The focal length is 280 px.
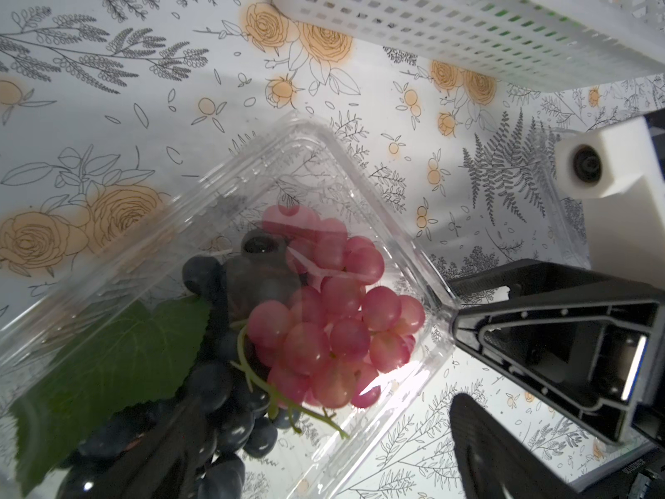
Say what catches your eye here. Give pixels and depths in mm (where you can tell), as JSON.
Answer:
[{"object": "punnet", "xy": [299, 147], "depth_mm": 188}, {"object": "matte green leaf", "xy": [126, 349]}]

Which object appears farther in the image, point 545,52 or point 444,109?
point 444,109

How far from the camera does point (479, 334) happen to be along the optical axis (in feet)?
0.543

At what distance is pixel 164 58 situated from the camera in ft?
0.511

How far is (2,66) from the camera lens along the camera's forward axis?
129 mm

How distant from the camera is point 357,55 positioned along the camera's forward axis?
204mm

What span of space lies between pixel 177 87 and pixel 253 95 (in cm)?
4.3

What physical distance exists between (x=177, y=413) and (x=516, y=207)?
30.4 cm

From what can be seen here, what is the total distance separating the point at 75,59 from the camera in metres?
0.140

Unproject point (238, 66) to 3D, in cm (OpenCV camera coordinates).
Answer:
(-5.8, -10.6, 17.2)

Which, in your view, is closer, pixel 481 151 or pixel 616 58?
pixel 616 58

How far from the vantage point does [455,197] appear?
243mm

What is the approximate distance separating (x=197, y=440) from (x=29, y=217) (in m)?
0.135

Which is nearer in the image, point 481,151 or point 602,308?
point 602,308

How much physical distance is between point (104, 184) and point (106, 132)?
2.6cm

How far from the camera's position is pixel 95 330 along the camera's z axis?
0.471 feet

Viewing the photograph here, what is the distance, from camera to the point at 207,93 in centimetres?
16.5

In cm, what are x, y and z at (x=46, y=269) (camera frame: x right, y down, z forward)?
(-14.4, 0.9, 13.6)
